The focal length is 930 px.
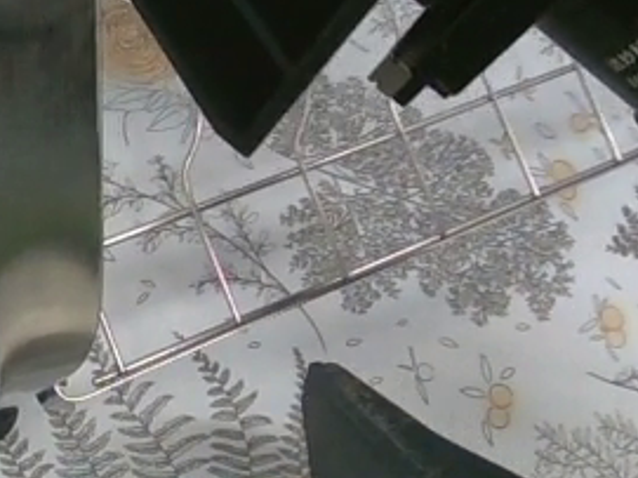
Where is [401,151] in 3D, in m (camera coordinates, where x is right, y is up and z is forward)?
(0.029, 0.032, 0.361)

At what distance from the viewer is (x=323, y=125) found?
35.0 cm

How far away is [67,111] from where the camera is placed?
0.108 m

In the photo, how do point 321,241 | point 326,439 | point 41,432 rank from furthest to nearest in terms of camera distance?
point 321,241 → point 41,432 → point 326,439

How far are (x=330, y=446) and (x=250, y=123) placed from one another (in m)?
0.069

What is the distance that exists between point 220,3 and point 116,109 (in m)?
0.151

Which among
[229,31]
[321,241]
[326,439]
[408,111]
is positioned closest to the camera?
[326,439]

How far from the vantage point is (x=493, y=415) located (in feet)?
1.150

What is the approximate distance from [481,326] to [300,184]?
0.282 feet

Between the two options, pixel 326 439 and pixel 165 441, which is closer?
pixel 326 439

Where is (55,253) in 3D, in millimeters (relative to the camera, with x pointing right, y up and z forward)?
(-36, -2, 123)

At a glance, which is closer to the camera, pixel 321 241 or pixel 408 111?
pixel 321 241

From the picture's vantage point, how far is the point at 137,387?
29.6 centimetres

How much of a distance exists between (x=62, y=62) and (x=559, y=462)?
0.978 feet

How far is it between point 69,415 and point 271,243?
94 mm

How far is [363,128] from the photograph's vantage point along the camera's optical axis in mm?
357

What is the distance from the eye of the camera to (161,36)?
0.185 metres

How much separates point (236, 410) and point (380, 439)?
0.204 meters

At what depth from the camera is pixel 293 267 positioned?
331 millimetres

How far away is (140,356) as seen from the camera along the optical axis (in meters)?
0.299

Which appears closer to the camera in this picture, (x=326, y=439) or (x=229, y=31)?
(x=326, y=439)

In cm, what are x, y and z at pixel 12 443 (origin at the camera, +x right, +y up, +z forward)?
(-9.5, -6.4, 27.5)

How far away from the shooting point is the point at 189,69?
183 millimetres
